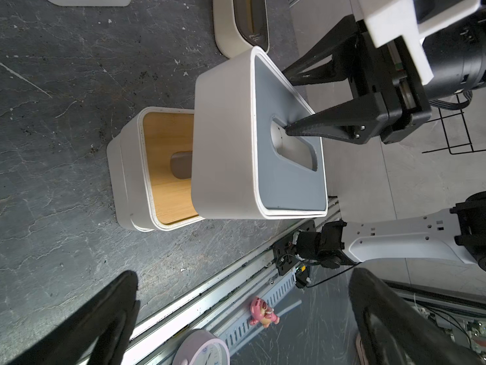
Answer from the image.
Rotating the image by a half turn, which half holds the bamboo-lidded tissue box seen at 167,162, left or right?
right
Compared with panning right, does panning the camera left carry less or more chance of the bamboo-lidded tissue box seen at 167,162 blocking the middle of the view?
more
